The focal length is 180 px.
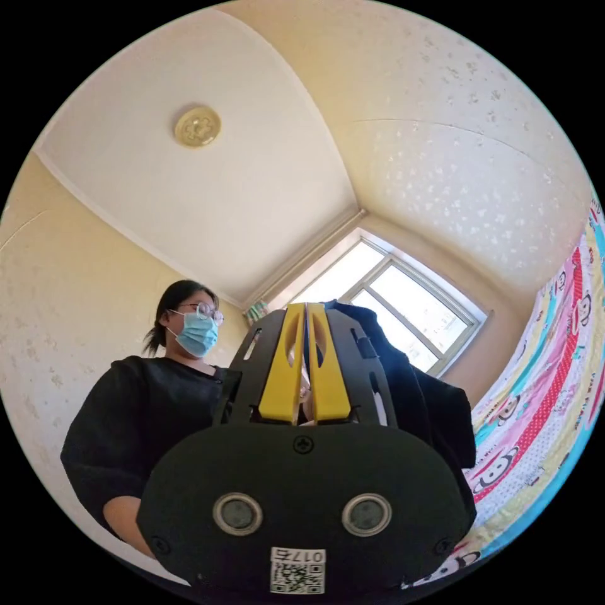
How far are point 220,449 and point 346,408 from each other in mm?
47

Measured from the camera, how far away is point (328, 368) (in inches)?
2.95

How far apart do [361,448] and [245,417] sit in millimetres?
42

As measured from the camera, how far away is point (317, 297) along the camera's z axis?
2.50m

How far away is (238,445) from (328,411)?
3.4 centimetres

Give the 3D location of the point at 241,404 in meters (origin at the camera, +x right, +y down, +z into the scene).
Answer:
(-0.024, 0.037, 0.061)

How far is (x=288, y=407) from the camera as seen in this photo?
0.199 ft

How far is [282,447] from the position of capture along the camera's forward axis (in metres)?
0.04

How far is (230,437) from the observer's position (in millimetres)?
45

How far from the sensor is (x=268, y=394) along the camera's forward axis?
65mm

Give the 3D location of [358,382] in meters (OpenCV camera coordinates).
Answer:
(0.024, 0.031, 0.068)

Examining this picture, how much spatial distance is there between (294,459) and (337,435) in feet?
0.05

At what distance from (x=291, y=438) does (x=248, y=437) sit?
0.01m

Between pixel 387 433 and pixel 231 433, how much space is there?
0.05 metres

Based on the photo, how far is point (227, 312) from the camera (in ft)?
7.50

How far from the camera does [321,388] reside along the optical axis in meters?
0.07

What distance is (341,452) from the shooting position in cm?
4.2

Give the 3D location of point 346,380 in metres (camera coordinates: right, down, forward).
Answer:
(0.019, 0.030, 0.070)
